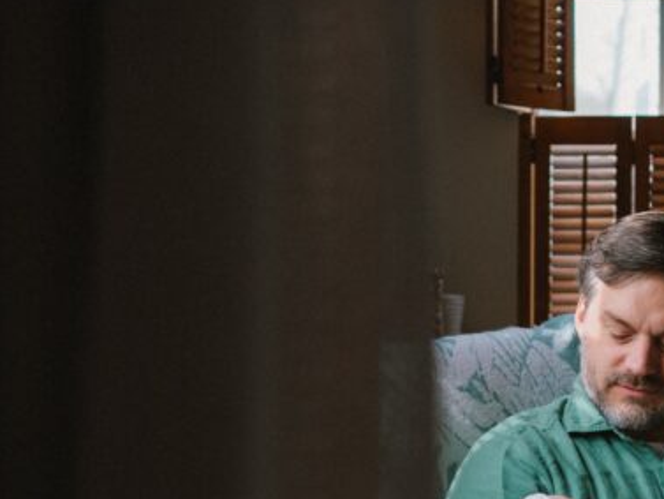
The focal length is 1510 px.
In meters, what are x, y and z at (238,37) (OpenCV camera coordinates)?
(-0.03, -0.07, 0.54)

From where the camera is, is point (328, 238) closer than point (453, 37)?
Yes

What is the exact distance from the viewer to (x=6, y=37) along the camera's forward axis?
56 centimetres

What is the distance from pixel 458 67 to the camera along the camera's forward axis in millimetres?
3351

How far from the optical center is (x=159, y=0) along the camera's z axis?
55 centimetres

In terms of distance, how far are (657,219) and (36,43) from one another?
1661mm

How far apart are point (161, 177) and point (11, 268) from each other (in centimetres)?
6

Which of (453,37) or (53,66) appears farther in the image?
(453,37)

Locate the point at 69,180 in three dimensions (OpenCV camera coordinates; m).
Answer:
(-0.09, -0.02, 0.56)

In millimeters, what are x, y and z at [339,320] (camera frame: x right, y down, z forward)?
(3, 25, 538)

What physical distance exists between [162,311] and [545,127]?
2916mm

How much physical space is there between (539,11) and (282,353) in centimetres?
291

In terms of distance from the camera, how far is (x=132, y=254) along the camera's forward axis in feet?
1.78

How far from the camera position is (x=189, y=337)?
539mm

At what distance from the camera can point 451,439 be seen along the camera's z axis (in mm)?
2336

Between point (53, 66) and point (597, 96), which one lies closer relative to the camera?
point (53, 66)

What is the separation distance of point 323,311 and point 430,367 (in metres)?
0.05

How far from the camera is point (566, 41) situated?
3.38m

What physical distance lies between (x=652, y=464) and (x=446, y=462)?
1.02ft

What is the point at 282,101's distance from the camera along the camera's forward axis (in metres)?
0.55

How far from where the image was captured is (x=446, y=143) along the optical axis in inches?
132
